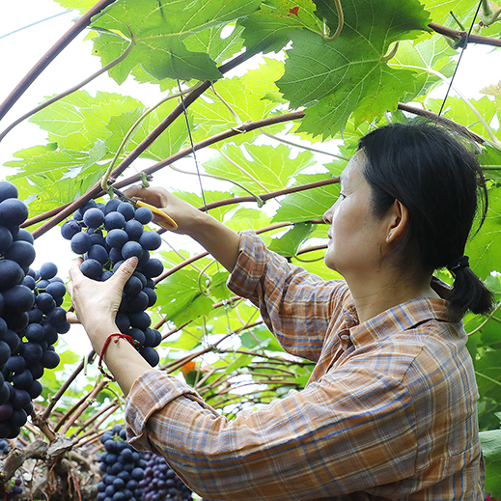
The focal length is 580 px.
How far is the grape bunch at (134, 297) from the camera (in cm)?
106.7
